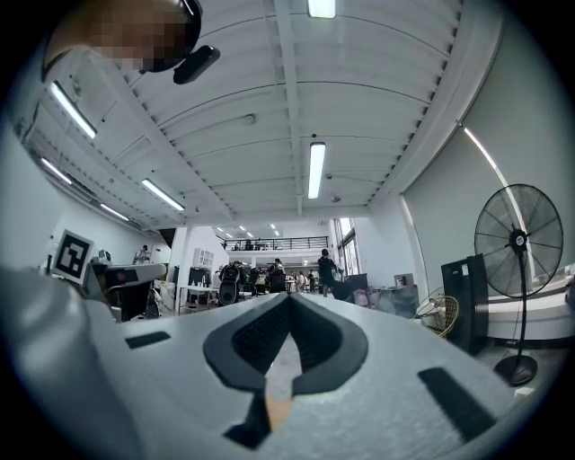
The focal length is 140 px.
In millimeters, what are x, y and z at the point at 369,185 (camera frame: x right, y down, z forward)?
(1797, -848, 2643)

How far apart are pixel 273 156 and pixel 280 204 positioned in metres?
1.47

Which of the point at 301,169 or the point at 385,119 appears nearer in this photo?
the point at 385,119

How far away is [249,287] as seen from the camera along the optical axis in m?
3.42

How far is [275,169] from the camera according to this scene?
2272 mm

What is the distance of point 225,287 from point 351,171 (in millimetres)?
3270

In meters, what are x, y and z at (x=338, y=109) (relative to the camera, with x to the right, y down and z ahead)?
(0.612, -1.400, 1.290)

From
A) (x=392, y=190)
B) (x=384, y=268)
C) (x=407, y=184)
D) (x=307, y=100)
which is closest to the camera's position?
(x=307, y=100)

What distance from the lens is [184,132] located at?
1.42 meters

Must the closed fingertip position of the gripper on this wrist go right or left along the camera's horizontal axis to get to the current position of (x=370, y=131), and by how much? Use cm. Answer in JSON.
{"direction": "right", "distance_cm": 118.4}

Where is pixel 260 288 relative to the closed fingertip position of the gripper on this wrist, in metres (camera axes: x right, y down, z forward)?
(-0.779, 1.839, 3.562)

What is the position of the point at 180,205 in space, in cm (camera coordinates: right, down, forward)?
(-249.2, -43.4, 261.8)

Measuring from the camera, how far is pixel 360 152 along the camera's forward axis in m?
1.88

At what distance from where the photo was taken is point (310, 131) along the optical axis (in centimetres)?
161.0

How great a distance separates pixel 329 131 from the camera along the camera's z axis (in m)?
1.60

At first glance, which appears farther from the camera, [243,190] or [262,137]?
[243,190]

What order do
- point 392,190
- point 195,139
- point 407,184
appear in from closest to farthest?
point 195,139 → point 407,184 → point 392,190

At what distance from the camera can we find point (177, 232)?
4035 mm

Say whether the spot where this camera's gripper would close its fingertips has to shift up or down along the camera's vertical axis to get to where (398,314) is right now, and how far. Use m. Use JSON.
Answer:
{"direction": "down", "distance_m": 1.390}

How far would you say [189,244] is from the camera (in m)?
3.63

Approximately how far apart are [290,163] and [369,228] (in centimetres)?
283.8

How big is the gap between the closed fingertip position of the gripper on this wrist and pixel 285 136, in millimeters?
2020

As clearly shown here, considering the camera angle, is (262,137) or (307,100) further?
(262,137)

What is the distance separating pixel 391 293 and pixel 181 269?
5015 millimetres

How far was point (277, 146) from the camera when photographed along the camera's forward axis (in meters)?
1.84

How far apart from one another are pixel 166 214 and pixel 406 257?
619.1 centimetres

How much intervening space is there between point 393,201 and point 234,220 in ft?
13.07
